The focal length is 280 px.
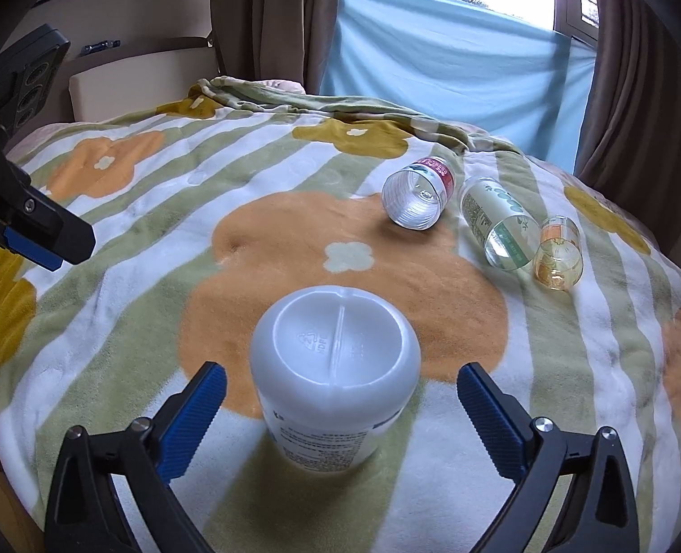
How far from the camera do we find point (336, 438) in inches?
3.16

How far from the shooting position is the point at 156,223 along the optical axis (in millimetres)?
254

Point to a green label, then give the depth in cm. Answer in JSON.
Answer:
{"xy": [500, 229], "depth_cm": 21.3}

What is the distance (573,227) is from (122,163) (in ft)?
2.306

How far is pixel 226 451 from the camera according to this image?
0.360 feet

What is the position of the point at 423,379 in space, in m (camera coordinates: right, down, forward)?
(0.050, 0.061, 0.151)

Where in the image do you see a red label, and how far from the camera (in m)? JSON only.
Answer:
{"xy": [438, 170], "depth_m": 0.280}

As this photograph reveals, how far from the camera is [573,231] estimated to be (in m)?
0.222

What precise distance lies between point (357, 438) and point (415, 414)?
0.217 ft

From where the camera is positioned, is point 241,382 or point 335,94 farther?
point 335,94

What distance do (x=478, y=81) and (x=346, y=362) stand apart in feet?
3.783

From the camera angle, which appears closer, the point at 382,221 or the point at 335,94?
the point at 382,221

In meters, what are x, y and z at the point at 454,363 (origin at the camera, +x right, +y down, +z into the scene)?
(0.072, 0.055, 0.159)

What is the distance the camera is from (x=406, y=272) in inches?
8.69

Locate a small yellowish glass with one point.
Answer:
[560,254]

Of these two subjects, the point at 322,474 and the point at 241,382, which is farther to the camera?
the point at 241,382

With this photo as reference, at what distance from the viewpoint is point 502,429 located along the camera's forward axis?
2.65 inches

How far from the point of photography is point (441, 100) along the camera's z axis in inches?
34.10

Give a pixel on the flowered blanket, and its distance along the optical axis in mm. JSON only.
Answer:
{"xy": [160, 259], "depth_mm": 211}

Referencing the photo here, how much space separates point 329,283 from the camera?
207 millimetres

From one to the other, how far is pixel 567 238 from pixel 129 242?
455 millimetres

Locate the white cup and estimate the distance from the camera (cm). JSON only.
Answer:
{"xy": [335, 375], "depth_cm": 8.0}
